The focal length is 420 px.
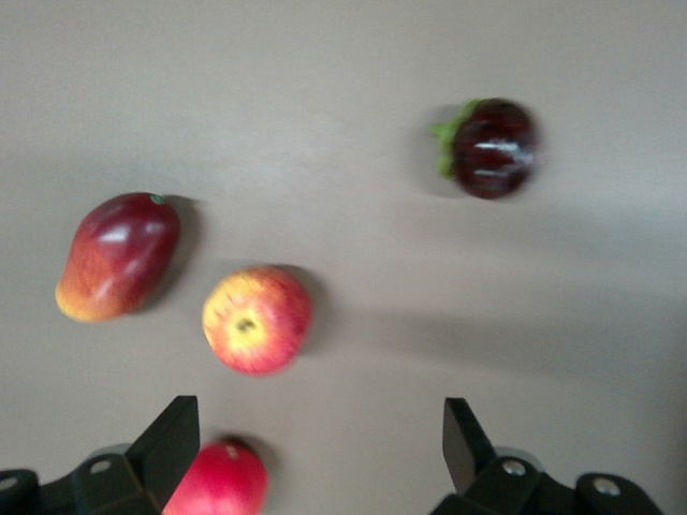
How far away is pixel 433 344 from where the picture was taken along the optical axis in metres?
0.322

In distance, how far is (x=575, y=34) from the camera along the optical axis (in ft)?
0.899

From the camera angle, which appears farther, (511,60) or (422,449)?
(422,449)

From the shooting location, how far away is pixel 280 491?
363mm

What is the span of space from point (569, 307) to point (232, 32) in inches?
12.62

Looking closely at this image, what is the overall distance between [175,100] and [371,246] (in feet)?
0.622

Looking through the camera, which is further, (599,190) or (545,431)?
(545,431)

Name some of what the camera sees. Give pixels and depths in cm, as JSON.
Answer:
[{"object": "red-and-yellow apple", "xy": [257, 321], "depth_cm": 27.2}, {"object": "red-orange mango-like fruit", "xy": [116, 254], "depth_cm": 28.8}]

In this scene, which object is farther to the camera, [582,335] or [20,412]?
[20,412]

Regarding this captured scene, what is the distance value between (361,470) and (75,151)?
35.5cm

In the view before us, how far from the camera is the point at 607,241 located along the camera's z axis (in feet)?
0.958

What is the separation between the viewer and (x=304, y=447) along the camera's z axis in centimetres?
35.2

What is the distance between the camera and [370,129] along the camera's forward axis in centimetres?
30.3

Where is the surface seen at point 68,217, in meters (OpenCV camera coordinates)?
(-0.237, -0.038, 0.350)

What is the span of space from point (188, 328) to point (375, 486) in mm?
206

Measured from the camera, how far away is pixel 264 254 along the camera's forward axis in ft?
1.083

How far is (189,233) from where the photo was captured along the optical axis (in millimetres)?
336

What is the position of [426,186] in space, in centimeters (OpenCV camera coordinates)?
(5.8, -5.5, 30.4)
